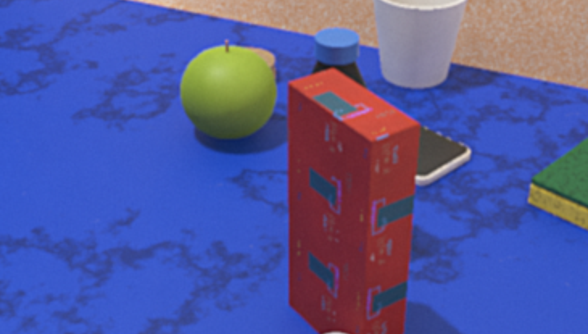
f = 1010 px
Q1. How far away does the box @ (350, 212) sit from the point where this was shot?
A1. Around 586 millimetres

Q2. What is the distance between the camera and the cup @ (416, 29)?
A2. Around 921 millimetres

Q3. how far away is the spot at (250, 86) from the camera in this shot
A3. Around 839 millimetres

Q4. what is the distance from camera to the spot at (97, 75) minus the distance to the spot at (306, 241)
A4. Around 343 millimetres

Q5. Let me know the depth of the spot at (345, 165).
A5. Around 575 millimetres

